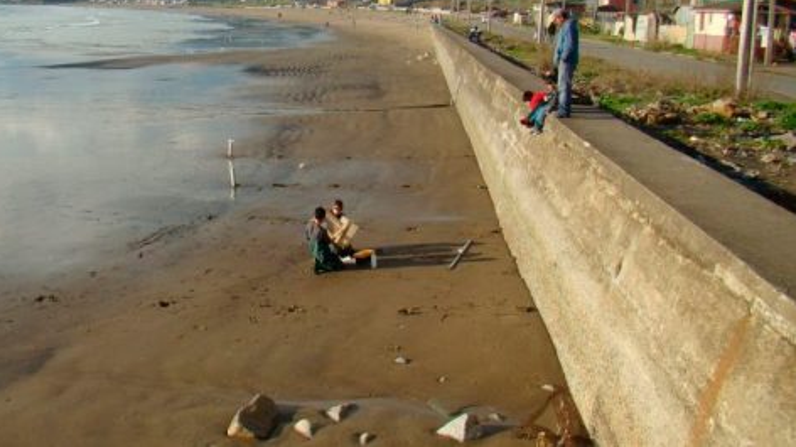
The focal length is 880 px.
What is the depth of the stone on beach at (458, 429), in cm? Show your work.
Opposite edges: (436, 434), (477, 416)
Actual span ≈ 35.4 cm
Apparent span = √((477 − 436)² + (434 − 416)²) = 45 px
Depth = focal length × actual span ÷ apparent span = 880 × 35.4 ÷ 45 = 692.3 cm
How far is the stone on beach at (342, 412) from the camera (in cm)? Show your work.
Opposite edges: (331, 420), (351, 403)
Actual span ≈ 21.7 cm
Apparent span = √((351 − 331)² + (420 − 403)²) = 26 px
Depth = focal length × actual span ÷ apparent span = 880 × 21.7 ÷ 26 = 734.5 cm
